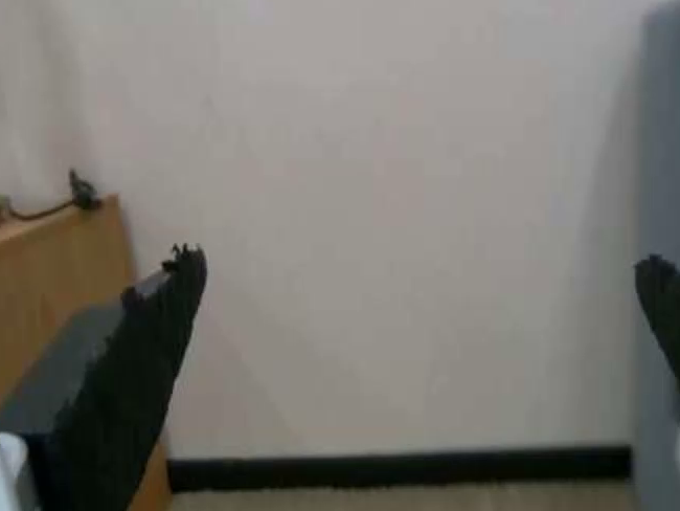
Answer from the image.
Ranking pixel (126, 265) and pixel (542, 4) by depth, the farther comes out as pixel (126, 265).
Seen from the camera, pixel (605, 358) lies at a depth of 79.5 centimetres.
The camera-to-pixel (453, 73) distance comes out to 75.8 centimetres.
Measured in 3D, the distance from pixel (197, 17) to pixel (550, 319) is 66.8 centimetres.
